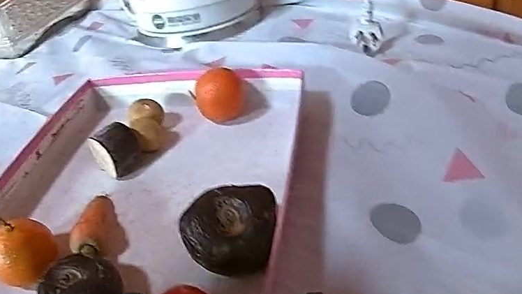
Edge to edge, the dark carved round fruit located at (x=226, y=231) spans 4.5 cm.
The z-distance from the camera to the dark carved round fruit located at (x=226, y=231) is 20.1 cm.
